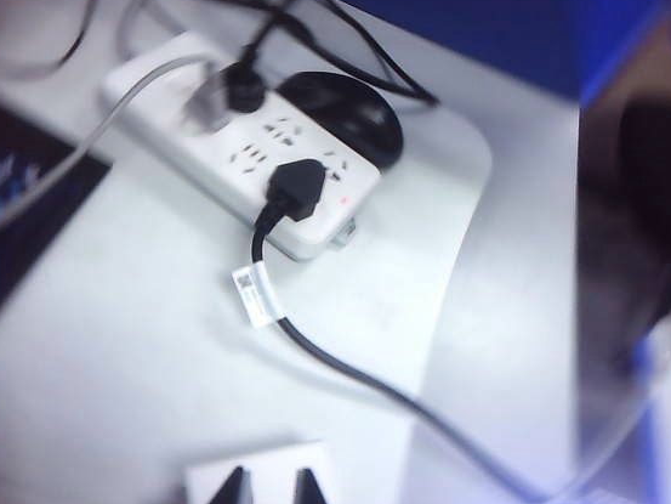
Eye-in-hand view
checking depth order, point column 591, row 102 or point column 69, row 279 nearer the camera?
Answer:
point column 69, row 279
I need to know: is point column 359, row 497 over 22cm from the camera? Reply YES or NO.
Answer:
YES
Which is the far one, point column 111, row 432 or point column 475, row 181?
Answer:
point column 475, row 181
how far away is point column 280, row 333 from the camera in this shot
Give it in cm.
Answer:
about 33.1cm
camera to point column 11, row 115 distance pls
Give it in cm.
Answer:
about 35.2cm
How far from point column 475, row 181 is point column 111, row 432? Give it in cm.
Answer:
about 33.0cm
